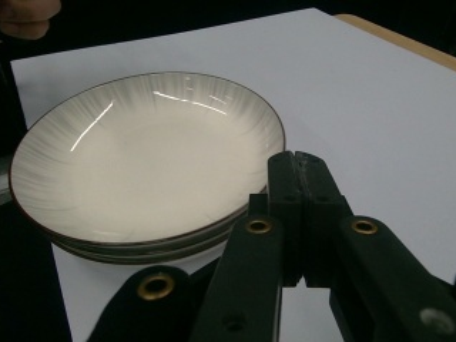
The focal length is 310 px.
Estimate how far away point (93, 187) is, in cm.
23.4
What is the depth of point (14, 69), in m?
0.372
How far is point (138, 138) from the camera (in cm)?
27.5
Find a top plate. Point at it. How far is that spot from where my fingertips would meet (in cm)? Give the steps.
Where the fingertips would meet: pixel (293, 188), depth ≈ 11.2 cm
Top plate: pixel (137, 164), depth ≈ 25.6 cm
Ahead = object depth - fingertip depth = 25.6 - 11.2 = 14.4 cm
Right of the fingertips ≈ -11.8 cm
Down from the fingertips ≈ -1.2 cm
Distance = √(ahead² + right² + down²) = √(14.4² + (-11.8)² + (-1.2)²) = 18.7 cm
